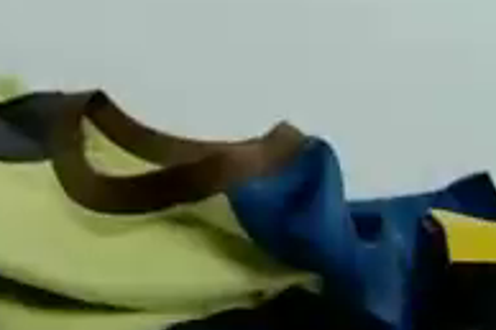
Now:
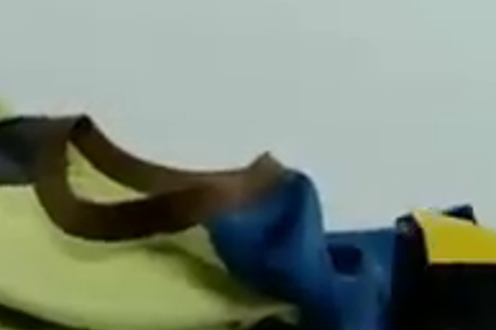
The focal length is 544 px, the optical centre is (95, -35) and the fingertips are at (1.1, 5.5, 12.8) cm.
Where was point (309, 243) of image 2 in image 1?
[331, 210]
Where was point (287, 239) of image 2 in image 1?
[309, 205]
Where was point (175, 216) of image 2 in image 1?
[194, 186]
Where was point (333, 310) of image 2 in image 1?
[356, 278]
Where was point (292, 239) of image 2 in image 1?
[314, 205]
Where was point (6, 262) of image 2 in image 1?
[24, 238]
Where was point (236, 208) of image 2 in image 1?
[256, 176]
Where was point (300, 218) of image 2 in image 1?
[321, 185]
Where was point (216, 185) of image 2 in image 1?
[234, 154]
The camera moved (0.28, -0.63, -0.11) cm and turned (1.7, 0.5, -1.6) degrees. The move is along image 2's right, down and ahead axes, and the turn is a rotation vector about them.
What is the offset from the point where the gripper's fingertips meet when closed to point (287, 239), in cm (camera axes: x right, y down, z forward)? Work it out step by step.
Same point in image 1: (309, 205)
Lens distortion: too large to triangulate
Depth ≈ 17.2 cm
Right of the camera ≈ 7.0 cm
Down from the camera ≈ 10.0 cm
From the fingertips = (right, down, depth) − fingertips = (7.0, 10.0, 17.2) − (1.1, 5.5, 12.8) = (5.9, 4.5, 4.4) cm
Is that point where the fingertips would close? no
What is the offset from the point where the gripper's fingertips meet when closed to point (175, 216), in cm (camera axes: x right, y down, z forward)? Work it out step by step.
Same point in image 1: (194, 186)
Lens distortion: too large to triangulate
Depth ≈ 21.0 cm
Right of the camera ≈ 3.4 cm
Down from the camera ≈ 10.5 cm
From the fingertips = (right, down, depth) − fingertips = (3.4, 10.5, 21.0) − (1.1, 5.5, 12.8) = (2.3, 5.0, 8.2) cm
Is that point where the fingertips would close? no
